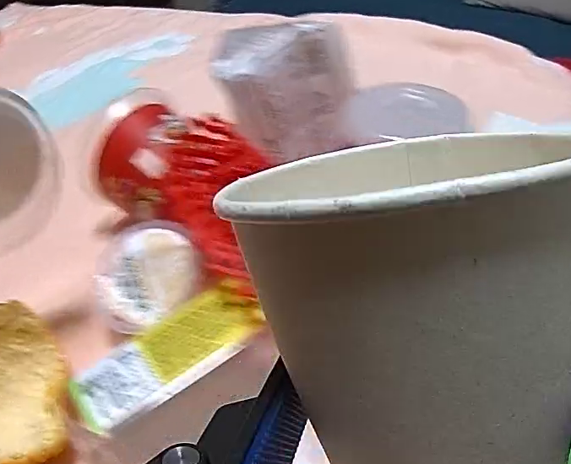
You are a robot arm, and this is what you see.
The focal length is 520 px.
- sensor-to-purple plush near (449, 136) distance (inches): No purple plush in view.
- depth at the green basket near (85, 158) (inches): Green basket not visible.
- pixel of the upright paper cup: (433, 337)
